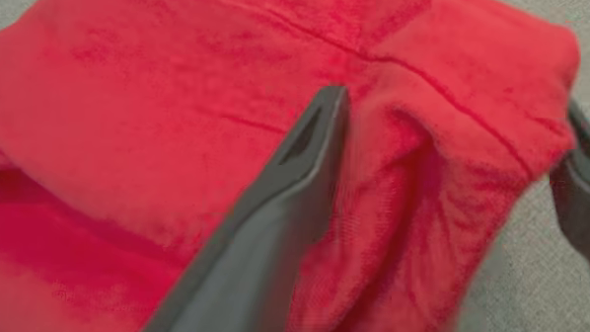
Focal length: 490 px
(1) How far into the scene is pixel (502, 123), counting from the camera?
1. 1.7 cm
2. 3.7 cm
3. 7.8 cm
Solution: 3
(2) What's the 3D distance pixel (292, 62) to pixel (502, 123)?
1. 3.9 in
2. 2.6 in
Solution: 2
